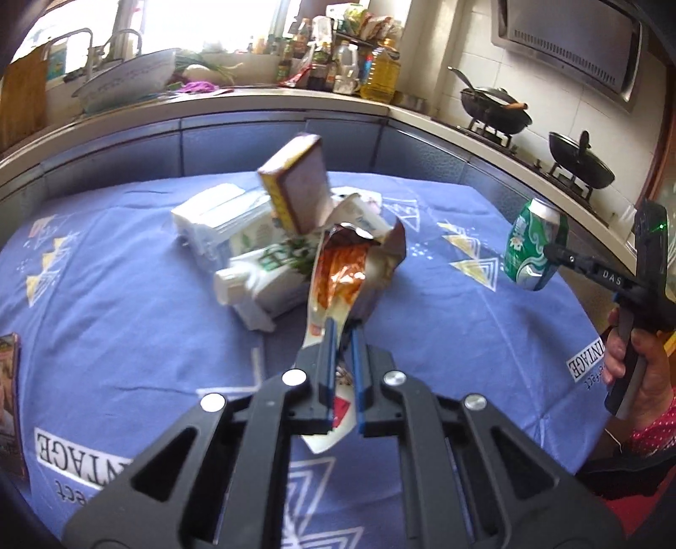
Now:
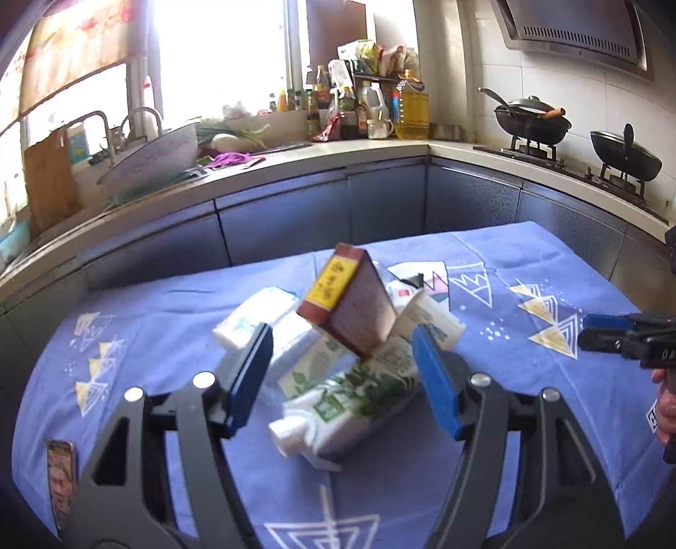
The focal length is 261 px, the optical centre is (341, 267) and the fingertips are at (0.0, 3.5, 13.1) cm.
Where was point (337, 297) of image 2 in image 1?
[292, 163]
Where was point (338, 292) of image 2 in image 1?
[293, 160]
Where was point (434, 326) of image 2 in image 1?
[365, 220]
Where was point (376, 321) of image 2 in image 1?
[317, 206]
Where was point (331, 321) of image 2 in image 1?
[284, 179]
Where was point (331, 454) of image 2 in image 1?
[267, 307]
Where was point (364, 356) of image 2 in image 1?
[303, 233]
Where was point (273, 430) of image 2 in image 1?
[219, 275]
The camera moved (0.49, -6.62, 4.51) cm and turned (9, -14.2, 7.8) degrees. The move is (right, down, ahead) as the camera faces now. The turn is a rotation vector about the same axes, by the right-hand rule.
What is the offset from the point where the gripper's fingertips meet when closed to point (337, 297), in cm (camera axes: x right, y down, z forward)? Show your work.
Match in image 1: (292, 163)
Lens distortion: too large to triangulate
Depth by eye ≈ 16.1 cm
Right of the camera = (x - centre x) × depth / focal length = (337 - 341) × 16.1 / 261 = -0.2 cm
Down from the camera = (y - centre y) × depth / focal length = (297 - 267) × 16.1 / 261 = 1.9 cm
Offset = (right, down, depth) - fingertips = (-0.2, 1.9, 16.1) - (0.0, 3.5, 13.1) = (-0.2, -1.6, 3.0) cm
Between the fingers? no
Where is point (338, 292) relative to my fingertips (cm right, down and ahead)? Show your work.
Match in image 1: (293, 160)
Lens distortion: too large to triangulate
Depth by eye ≈ 16.2 cm
Right of the camera = (x - centre x) × depth / focal length = (338 - 341) × 16.2 / 261 = -0.2 cm
Down from the camera = (y - centre y) × depth / focal length = (292 - 267) × 16.2 / 261 = 1.6 cm
Offset = (right, down, depth) - fingertips = (-0.2, 1.6, 16.2) - (0.0, 3.5, 13.1) = (-0.2, -1.9, 3.1) cm
Between the fingers? no
